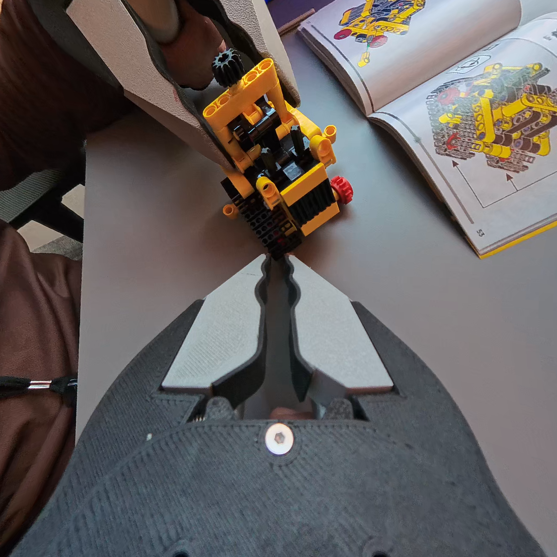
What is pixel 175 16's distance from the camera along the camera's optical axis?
5.56 inches

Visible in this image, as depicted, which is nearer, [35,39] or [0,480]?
[35,39]

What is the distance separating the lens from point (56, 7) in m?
0.112

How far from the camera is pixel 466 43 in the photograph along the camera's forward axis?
14.8cm

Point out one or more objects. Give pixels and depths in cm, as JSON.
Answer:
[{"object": "black track strip", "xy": [268, 223], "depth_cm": 13.8}, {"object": "model", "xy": [310, 193], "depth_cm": 11.7}]

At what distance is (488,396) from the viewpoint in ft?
0.360

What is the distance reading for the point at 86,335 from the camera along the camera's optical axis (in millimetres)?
193

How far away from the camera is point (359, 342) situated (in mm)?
78

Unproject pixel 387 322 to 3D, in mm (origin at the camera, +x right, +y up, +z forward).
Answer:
(60, -25, 130)

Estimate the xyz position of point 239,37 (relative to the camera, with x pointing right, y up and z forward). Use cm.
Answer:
(-1.9, 11.5, 11.2)

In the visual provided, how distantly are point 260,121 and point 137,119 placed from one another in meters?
0.213

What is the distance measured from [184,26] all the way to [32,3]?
7.4 cm

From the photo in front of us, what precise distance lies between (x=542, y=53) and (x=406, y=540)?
216 millimetres

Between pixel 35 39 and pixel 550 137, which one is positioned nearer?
pixel 550 137

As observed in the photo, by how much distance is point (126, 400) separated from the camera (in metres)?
0.060

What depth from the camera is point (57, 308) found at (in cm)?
27.6

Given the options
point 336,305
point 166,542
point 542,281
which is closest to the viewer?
point 166,542
